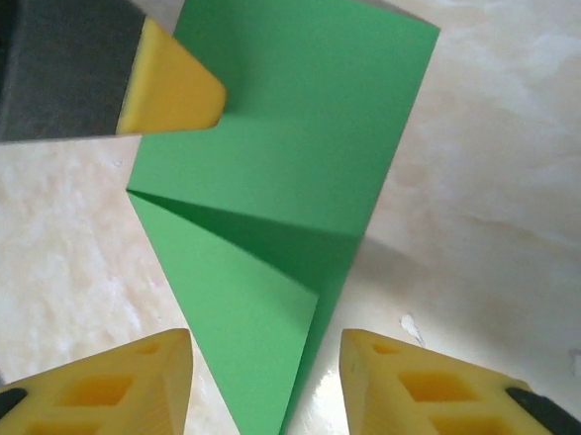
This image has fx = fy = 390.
whats the distance to the green paper at pixel (x=254, y=205) from the gripper fingers
[centimetres] Format: JSON
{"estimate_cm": 7.3}
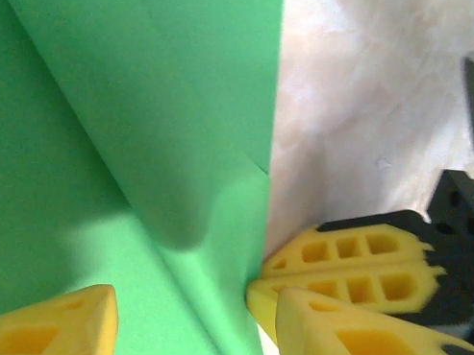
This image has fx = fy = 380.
whats the distance to the green paper at pixel (x=32, y=222) from the gripper fingers
[centimetres] Format: JSON
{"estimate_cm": 4.4}
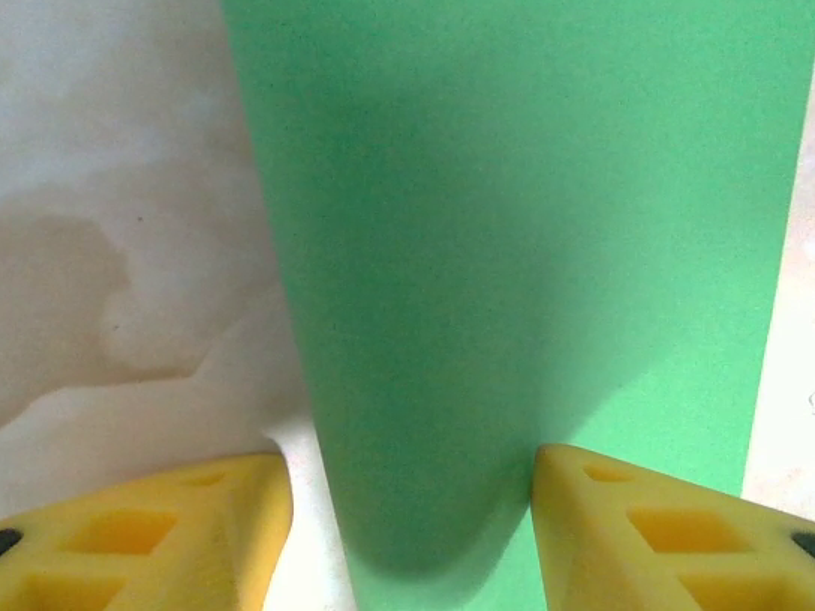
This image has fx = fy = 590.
whats the distance to the green paper at pixel (x=525, y=102) from the gripper fingers
[centimetres] Format: JSON
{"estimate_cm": 5.9}
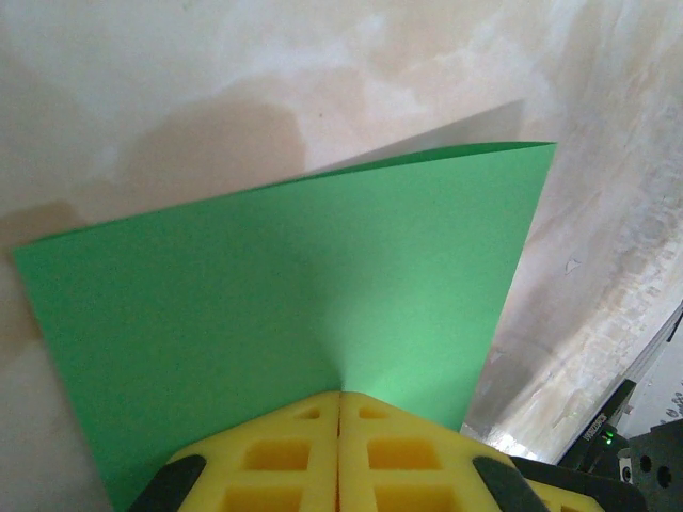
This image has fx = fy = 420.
whats the distance to the green sheet at pixel (x=195, y=317) from the gripper fingers
[centimetres] Format: JSON
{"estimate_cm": 4.7}
